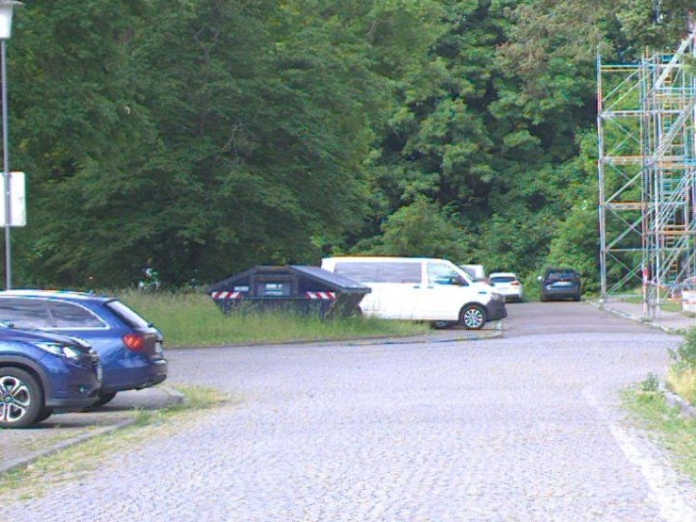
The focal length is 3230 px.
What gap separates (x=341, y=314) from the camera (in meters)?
73.8

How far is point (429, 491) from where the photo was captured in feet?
74.0

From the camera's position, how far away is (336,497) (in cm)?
2210

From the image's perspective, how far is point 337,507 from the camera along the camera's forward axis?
69.4 ft
